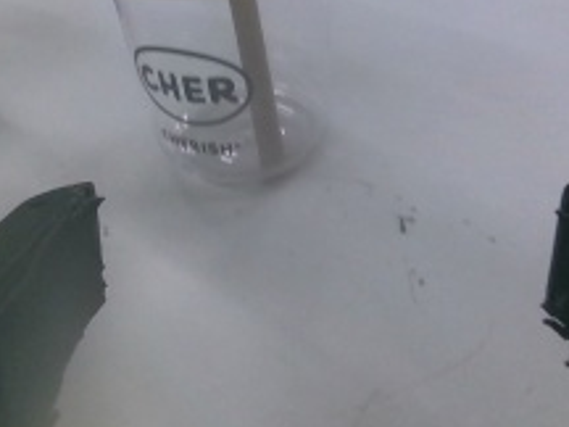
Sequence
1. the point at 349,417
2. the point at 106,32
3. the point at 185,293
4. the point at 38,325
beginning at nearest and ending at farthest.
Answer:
the point at 38,325
the point at 349,417
the point at 185,293
the point at 106,32

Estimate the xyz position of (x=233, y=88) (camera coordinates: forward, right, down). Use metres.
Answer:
(0.178, -0.016, -0.040)

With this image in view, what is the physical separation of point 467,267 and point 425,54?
125mm

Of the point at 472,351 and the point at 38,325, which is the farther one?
the point at 472,351

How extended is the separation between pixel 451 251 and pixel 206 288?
8.2 cm

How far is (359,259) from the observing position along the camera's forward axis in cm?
19.3

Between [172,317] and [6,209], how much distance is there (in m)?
0.089

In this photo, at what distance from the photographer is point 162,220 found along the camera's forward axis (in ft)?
0.696

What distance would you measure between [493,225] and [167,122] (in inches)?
4.64

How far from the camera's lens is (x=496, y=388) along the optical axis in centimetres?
16.0

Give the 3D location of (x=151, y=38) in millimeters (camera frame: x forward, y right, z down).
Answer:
(170, -40, -53)

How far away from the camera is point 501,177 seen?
21.3 centimetres

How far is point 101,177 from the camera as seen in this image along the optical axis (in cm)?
23.0

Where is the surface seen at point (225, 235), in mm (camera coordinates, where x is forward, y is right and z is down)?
(204, -21, 8)

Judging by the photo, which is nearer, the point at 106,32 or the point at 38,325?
the point at 38,325

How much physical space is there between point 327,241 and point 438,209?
42 millimetres

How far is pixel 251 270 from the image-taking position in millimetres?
193

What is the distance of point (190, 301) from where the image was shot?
18.7 cm

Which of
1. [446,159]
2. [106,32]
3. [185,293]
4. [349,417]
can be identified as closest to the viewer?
[349,417]

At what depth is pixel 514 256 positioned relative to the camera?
0.188m

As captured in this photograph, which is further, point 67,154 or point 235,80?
point 67,154

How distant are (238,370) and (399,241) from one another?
0.069 metres

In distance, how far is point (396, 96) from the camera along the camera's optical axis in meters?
0.250
